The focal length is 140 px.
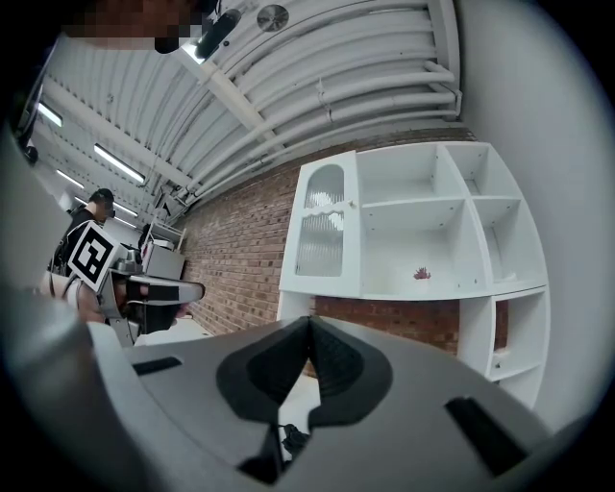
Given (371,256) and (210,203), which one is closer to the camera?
(371,256)

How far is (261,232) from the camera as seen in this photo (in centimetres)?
120.6

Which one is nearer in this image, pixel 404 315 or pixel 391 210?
pixel 391 210

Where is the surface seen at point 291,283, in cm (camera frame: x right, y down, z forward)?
(-6.7, 13.5, 52.2)

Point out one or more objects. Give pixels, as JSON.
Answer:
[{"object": "umbrella", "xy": [290, 438]}]

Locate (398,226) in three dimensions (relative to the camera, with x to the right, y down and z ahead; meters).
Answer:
(0.401, -0.094, 0.597)

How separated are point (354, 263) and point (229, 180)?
6.320ft

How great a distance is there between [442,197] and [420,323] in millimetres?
542

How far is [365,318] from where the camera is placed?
0.646 m

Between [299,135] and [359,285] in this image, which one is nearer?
[359,285]

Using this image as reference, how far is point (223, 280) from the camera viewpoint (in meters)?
1.250

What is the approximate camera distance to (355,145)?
42.76 inches

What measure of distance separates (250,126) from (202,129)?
0.810 metres

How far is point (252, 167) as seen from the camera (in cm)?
147.5

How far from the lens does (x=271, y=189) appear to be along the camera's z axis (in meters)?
1.372

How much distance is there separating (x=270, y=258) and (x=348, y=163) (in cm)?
80.4

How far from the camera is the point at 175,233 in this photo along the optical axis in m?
2.051

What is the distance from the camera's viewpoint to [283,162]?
146.3 cm
